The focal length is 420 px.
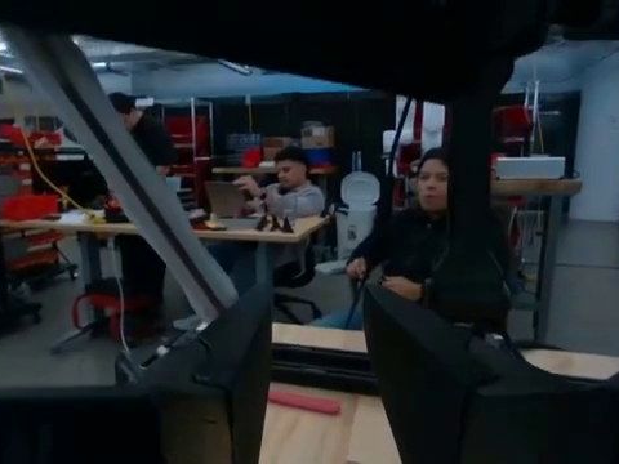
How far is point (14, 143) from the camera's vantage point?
8.391 ft

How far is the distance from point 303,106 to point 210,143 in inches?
43.33

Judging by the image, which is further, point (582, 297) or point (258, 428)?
point (582, 297)

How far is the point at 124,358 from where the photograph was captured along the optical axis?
52.0cm

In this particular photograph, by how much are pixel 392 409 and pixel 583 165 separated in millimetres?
5552

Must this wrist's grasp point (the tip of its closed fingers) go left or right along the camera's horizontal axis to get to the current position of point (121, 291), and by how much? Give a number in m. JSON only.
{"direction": "left", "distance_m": 1.145}

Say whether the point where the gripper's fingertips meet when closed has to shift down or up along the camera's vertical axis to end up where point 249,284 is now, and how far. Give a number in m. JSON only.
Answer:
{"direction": "down", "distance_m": 0.288}

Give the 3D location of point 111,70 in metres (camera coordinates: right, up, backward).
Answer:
(-2.401, 1.962, -4.903)

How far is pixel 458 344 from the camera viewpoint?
7.4cm

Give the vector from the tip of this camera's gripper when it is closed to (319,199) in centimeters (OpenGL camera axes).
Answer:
(4.9, 21.4, -238.4)

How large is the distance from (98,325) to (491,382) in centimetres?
288.4

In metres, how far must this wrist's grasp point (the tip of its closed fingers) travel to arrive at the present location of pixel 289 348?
0.492

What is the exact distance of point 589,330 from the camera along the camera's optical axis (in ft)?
8.340

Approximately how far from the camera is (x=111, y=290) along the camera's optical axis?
2504 mm

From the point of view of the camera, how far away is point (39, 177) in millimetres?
2551

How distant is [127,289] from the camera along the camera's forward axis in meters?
2.527

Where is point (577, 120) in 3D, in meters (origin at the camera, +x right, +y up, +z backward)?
(2.876, 1.202, -4.667)

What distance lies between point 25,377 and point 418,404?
8.523 ft

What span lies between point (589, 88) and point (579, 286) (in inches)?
97.17

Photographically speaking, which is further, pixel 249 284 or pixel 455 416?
pixel 249 284

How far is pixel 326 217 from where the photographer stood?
2365 mm

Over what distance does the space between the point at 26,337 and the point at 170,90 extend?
10.397ft

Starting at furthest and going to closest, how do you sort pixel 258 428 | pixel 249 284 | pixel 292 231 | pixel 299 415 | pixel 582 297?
pixel 582 297
pixel 249 284
pixel 292 231
pixel 299 415
pixel 258 428

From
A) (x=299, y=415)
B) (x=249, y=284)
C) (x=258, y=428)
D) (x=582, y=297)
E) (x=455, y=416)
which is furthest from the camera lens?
(x=582, y=297)

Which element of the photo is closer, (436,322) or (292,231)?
(436,322)

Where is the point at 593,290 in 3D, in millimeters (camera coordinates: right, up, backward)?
(2112, -438, -3222)

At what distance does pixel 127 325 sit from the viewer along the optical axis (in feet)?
8.275
